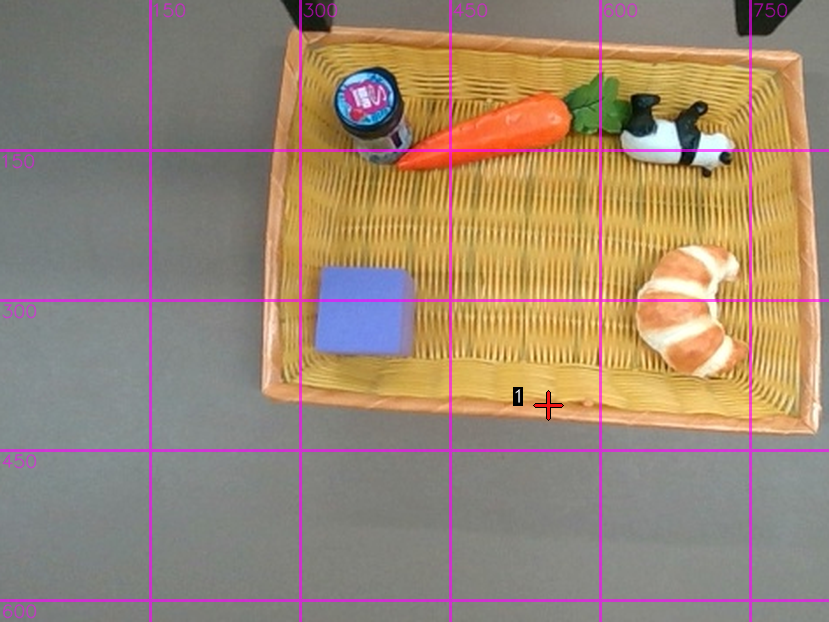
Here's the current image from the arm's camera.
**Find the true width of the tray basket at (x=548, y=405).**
0.279 metres

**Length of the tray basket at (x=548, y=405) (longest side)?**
0.401 metres

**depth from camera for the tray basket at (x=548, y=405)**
0.480 metres

